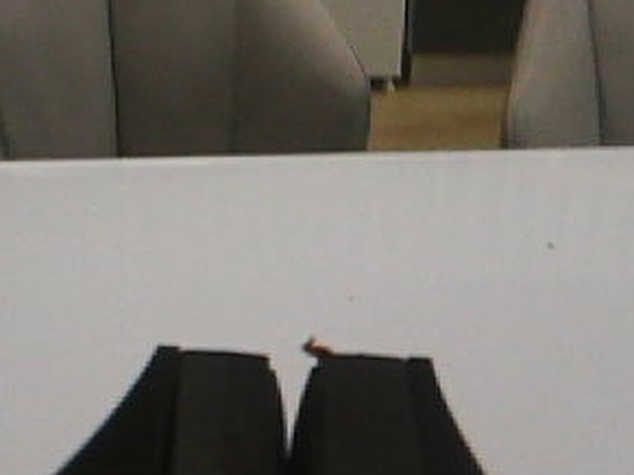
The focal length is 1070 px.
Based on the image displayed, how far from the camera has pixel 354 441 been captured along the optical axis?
9.8 centimetres

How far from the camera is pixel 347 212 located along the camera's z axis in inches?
31.16

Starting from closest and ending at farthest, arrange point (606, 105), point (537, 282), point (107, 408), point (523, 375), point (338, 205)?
point (107, 408)
point (523, 375)
point (537, 282)
point (338, 205)
point (606, 105)

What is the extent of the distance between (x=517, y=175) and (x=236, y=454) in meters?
0.787

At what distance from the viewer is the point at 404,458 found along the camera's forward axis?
0.096 m

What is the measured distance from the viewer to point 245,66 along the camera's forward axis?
43.40 inches

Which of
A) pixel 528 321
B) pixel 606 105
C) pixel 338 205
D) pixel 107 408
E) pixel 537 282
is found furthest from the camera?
pixel 606 105

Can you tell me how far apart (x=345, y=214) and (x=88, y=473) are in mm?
698

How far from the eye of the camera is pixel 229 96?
43.94 inches

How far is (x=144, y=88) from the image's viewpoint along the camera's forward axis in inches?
44.41

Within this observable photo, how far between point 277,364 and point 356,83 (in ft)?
1.673

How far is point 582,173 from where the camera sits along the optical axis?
87.2 cm

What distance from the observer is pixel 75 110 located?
110.9 centimetres

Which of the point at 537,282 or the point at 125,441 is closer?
the point at 125,441

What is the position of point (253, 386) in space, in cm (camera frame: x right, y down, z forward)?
(-0.6, 1.5, 11.0)

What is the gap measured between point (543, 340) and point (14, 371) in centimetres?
30.4

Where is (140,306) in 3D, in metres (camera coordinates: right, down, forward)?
(-0.109, 0.042, 0.661)

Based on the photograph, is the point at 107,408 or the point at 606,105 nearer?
the point at 107,408

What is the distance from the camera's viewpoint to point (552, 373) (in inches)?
23.81

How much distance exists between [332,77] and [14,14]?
0.325 meters

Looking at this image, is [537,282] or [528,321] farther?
[537,282]

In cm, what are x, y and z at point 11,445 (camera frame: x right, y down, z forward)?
(-15.1, 10.2, 53.2)

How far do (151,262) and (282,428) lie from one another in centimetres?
62.0
